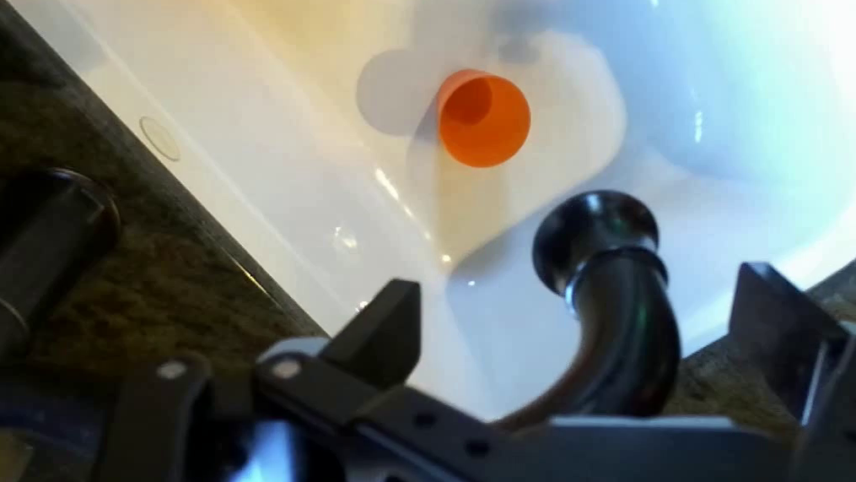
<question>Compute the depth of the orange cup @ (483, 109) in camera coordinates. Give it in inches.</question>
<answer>19.9 in</answer>
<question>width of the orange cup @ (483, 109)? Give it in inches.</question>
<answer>2.9 in</answer>
